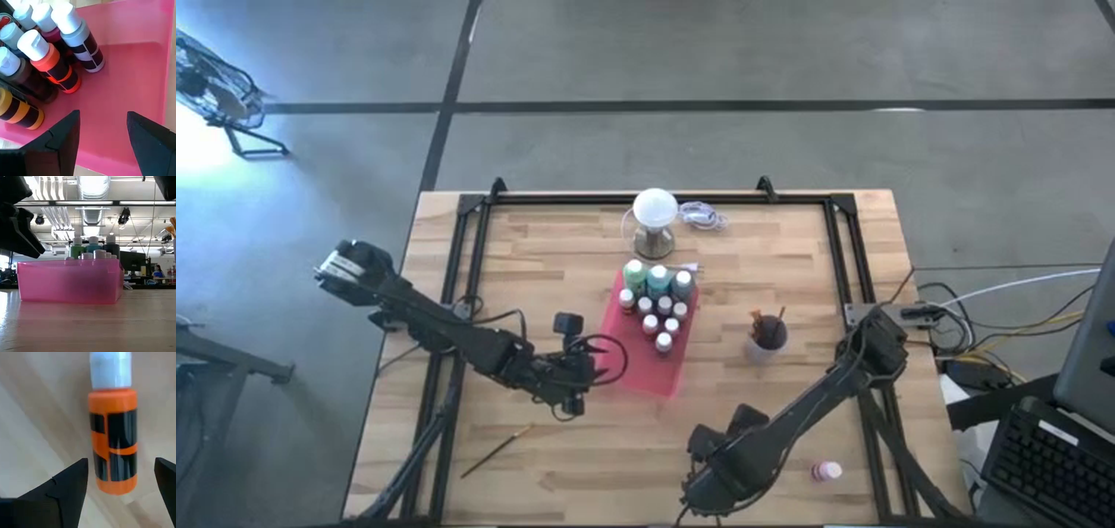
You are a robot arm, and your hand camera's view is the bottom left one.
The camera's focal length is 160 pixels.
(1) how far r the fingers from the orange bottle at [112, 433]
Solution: 3.0 cm.
